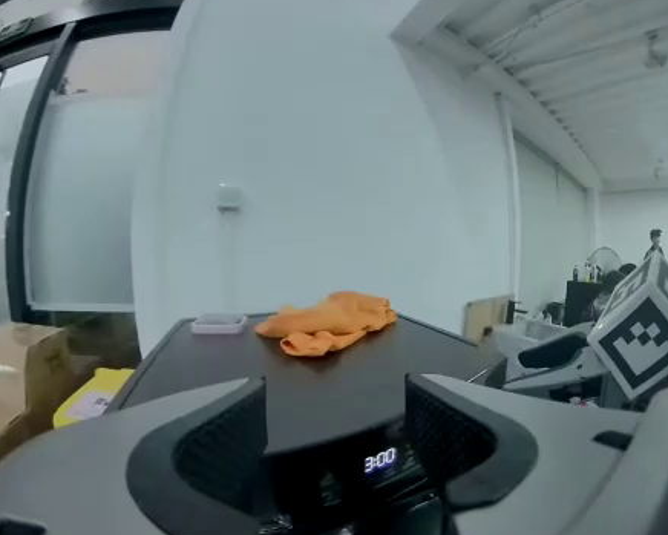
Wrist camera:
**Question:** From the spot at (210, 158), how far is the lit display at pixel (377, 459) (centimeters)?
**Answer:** 104.4 centimeters

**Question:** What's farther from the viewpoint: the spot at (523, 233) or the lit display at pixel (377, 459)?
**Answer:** The spot at (523, 233)

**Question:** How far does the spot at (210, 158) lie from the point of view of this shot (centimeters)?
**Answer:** 82.1 centimeters

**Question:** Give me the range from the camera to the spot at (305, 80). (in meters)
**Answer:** 0.926 meters

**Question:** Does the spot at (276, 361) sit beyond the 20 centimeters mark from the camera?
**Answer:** Yes

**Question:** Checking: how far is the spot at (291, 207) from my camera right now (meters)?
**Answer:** 0.951 meters

